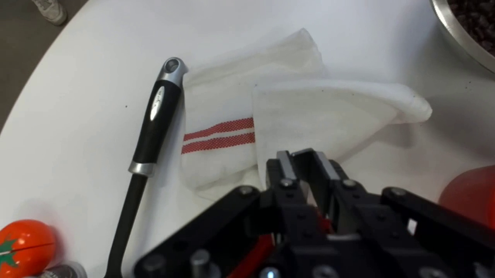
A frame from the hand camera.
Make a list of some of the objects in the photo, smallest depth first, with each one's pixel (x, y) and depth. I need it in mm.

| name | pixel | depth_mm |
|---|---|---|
| red plastic object | [471, 194] | 191 |
| metal bowl | [455, 34] | 193 |
| white cloth towel | [243, 109] | 259 |
| red tomato | [27, 246] | 268 |
| black handled utensil | [167, 92] | 283 |

